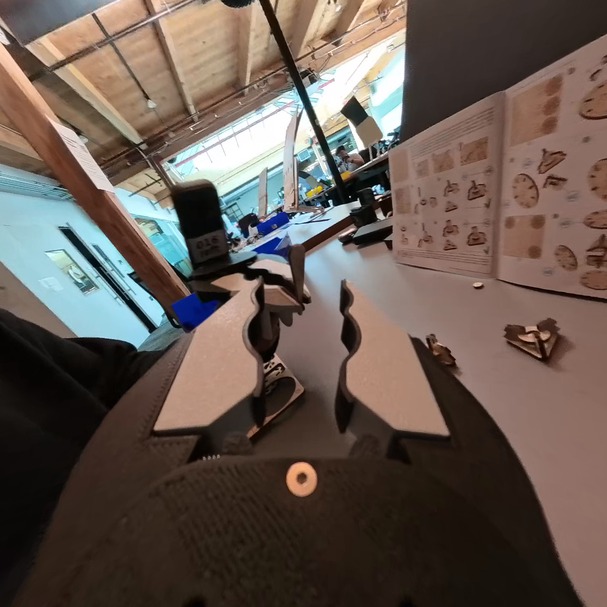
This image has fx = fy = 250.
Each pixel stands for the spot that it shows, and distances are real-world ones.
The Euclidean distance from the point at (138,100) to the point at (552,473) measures 5921 mm.
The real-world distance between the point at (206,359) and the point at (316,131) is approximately 1800 mm.
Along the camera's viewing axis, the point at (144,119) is 4600 mm out.
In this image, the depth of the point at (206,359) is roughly 82 mm.
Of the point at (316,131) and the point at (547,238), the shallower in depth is the point at (547,238).
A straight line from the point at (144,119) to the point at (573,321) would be 6327 mm long.
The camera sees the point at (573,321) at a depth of 187 mm.
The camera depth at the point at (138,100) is 4120 mm.
